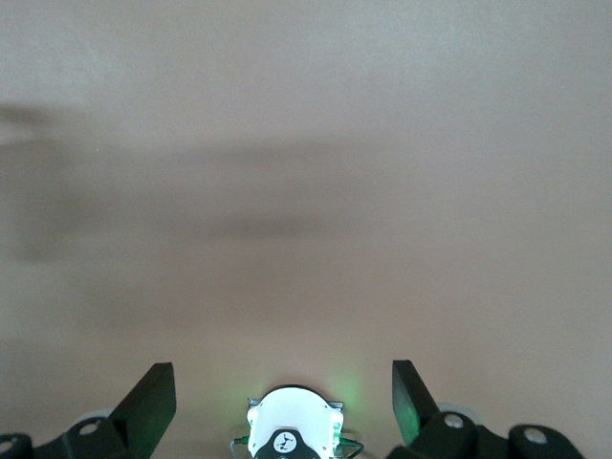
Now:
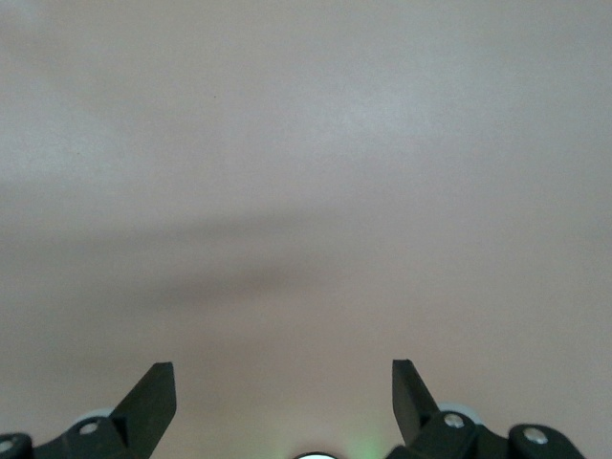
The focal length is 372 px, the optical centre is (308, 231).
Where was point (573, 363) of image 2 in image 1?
[580, 322]
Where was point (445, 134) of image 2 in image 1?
[473, 43]
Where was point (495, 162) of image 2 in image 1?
[532, 83]
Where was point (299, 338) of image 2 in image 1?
[285, 271]
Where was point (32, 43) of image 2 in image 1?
out of view
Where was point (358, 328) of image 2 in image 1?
[348, 266]
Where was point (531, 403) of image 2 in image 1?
[526, 356]
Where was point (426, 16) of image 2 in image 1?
out of view
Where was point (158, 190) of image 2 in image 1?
[131, 97]
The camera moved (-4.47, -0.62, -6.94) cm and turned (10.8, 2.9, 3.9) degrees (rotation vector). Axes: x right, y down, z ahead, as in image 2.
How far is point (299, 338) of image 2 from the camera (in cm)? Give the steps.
Match in image 1: (285, 271)
Lens distortion: small
Without the rotation = (285, 271) rotated by (-10.8, -2.9, -3.9) degrees = (270, 347)
Parallax in x = 270 − 299 = -29 px
Pixels from centre = 270 − 308 = -38 px
Depth = (focal length × move right − pixels from centre × move ahead) / parallax = (372 × (-4.47) − (-38) × (-6.94)) / (-29) = (-1662.84 − 263.72) / (-29) = -1926.56 / (-29) = 66.4 cm
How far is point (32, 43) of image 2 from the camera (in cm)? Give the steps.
Match in image 1: out of view, so can't triangulate
Depth ≈ 57.6 cm
